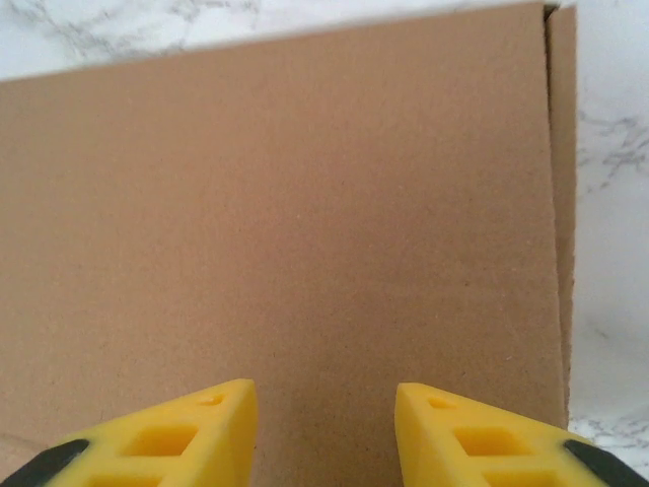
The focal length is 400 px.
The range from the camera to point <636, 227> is 159 mm.
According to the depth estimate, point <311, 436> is 132 mm from the camera.
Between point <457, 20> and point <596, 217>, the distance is 97 mm.
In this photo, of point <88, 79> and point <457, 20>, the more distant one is point <88, 79>.
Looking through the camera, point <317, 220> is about 146 mm away.
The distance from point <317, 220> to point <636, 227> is 128 mm.
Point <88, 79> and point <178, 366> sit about 151 mm from each other.
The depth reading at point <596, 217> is 163 mm.
